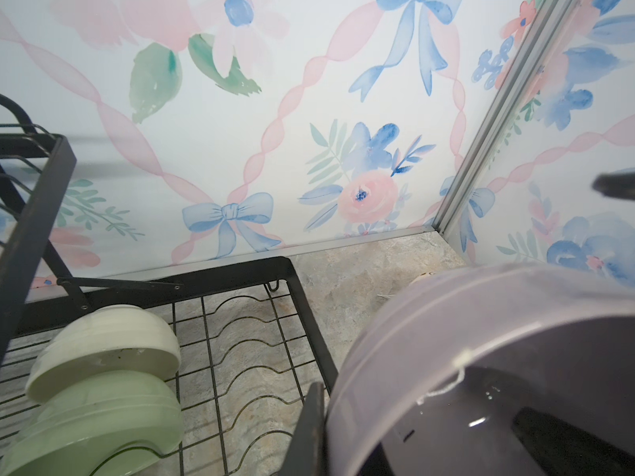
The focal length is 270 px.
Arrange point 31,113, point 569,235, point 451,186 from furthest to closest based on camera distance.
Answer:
point 451,186 → point 569,235 → point 31,113

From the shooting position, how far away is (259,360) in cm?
36.2

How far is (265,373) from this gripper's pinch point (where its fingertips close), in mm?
290

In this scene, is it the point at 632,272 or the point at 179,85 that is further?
the point at 632,272

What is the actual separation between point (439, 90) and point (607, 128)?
253 mm

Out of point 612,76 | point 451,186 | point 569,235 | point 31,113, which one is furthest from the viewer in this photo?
point 451,186

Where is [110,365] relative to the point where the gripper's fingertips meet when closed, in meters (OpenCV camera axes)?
(-0.183, 0.051, 0.146)

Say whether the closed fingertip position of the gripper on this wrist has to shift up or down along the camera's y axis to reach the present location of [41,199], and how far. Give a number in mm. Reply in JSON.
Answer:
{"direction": "up", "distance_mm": 73}

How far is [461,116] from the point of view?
1.643 feet

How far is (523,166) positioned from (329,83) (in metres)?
0.402

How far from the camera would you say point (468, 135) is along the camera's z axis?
0.536m

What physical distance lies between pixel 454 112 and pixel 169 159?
1.602ft

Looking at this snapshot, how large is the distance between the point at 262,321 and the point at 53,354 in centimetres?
21.3

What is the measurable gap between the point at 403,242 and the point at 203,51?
46.6 centimetres

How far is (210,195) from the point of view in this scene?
43.0 cm

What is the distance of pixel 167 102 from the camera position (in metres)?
0.338

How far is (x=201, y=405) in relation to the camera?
318mm

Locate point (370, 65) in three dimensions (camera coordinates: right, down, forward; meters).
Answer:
(0.078, -0.236, 0.389)

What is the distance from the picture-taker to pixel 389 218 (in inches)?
23.87

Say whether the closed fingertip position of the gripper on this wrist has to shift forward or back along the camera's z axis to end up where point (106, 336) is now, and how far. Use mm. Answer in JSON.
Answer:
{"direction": "forward", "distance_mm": 150}

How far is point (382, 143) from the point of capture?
1.572 feet

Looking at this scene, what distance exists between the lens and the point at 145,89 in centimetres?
32.4

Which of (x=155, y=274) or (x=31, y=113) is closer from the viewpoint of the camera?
(x=31, y=113)

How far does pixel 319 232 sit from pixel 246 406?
32.2cm

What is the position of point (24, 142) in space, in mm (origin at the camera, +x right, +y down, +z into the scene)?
(-214, -65, 212)

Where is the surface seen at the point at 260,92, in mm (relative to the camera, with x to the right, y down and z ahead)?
(-75, -181, 365)

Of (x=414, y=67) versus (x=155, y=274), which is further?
(x=155, y=274)
